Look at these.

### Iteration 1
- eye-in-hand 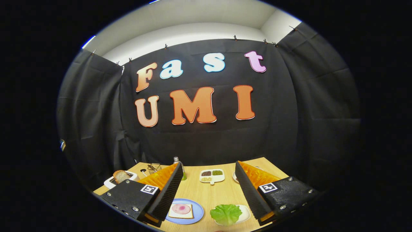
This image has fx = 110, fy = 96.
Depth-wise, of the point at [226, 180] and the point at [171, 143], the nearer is the point at [226, 180].
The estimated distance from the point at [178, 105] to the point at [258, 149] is 31.0 in.

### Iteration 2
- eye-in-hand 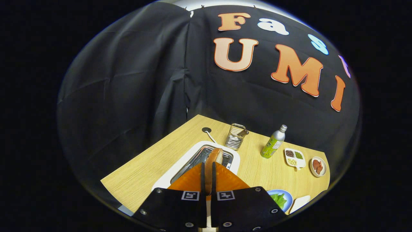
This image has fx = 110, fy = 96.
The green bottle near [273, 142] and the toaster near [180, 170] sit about 15.1 in from each other.
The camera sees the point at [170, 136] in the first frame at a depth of 33.4 in.
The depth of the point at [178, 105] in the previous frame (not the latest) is 32.1 in.
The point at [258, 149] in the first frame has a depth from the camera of 31.4 in.
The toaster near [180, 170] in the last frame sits 6.9 in from the camera.
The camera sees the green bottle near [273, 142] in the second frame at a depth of 14.7 in.
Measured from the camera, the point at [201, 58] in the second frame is 28.8 in away.
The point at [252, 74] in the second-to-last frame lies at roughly 29.4 in from the camera.
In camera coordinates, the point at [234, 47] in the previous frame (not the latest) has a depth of 28.9 in.
